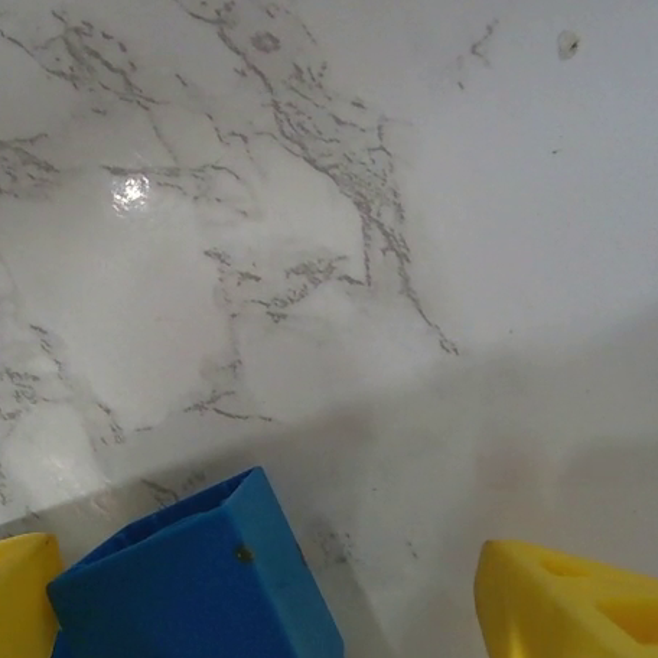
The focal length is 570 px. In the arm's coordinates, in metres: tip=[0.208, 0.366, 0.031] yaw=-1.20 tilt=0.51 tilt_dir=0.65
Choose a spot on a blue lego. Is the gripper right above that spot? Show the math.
Blue lego: at (201, 596)
Where the gripper would land: (270, 567)
Error right in the image ≈ -0.008 m
Error up in the image ≈ 0.000 m
Image right, in the arm's axes = (cos(yaw), sin(yaw)) = (cos(-1.20), sin(-1.20)) = (0.362, -0.932)
Image up, in the arm's axes = (-sin(yaw), cos(yaw)) = (0.932, 0.362)
Move = error right · image right + error up · image up = -0.008 · (0.362, -0.932) + 0.000 · (0.932, 0.362) = (-0.003, 0.007) m
Goal = tip + move = (0.208, 0.366) + (-0.003, 0.007) = (0.205, 0.373) m
Distance to move = √((-0.003)² + 0.007²) = 0.008 m
Lined up (within 0.02 m)? 0.008 < 0.02, so yes
